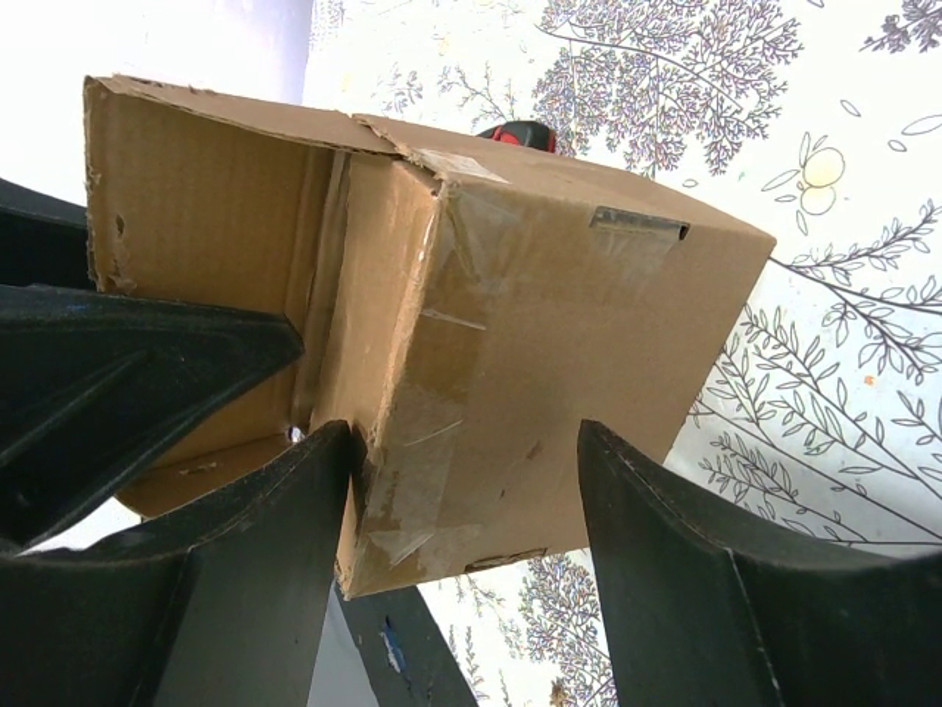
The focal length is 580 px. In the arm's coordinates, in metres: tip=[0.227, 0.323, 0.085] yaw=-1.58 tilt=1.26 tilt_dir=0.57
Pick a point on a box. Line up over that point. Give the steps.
Box: at (486, 295)
Where the gripper would land: (664, 425)
Gap right in the picture ≈ 0.037 m (as if seen from straight overhead; perspective puts the point's pixel left of the landing spot)
Gap up in the picture ≈ 0.030 m
Picture right, in the arm's axes = (cos(yaw), sin(yaw)) = (cos(-1.58), sin(-1.58)) = (-0.009, -1.000)
Picture up, in the arm's axes = (-sin(yaw), cos(yaw)) = (1.000, -0.009)
Move = gap right × picture right + gap up × picture up = 0.037 × (-0.009, -1.000) + 0.030 × (1.000, -0.009) = (0.030, -0.037) m
New position = tip + move = (0.227, 0.323) + (0.030, -0.037) = (0.257, 0.286) m
Length of the move = √(0.030² + (-0.037)²) = 0.048 m
Lined up before the move (within 0.02 m)? 0.048 ≥ 0.02, so no
